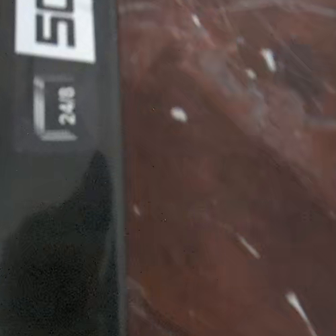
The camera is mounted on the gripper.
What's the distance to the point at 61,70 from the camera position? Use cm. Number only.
7.6
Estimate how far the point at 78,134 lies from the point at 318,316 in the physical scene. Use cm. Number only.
7.7
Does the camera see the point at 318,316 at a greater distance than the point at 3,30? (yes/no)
yes
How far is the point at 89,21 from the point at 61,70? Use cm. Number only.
1.0
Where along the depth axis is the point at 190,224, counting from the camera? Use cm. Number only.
11.7
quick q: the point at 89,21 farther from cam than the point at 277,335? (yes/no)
no
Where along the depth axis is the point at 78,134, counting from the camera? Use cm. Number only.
7.4
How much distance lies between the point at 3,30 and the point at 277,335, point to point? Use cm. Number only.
9.0
